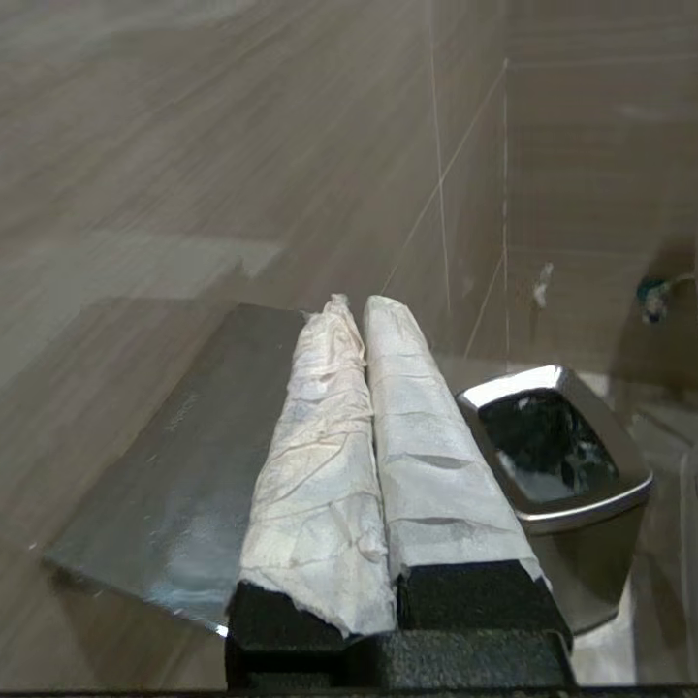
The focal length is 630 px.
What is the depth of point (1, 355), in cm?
21.4
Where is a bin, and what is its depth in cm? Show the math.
Position in the image: (557, 449)
Endpoints: (521, 372), (625, 582)
Span in pixels = √((625 − 521)² + (582 − 372)²) = 234 px
Physical span ≈ 27.2 cm
Depth = focal length × physical span ÷ span in pixels = 630 × 27.2 ÷ 234 = 73.2 cm
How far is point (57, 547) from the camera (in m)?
0.246
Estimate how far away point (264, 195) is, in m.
0.344
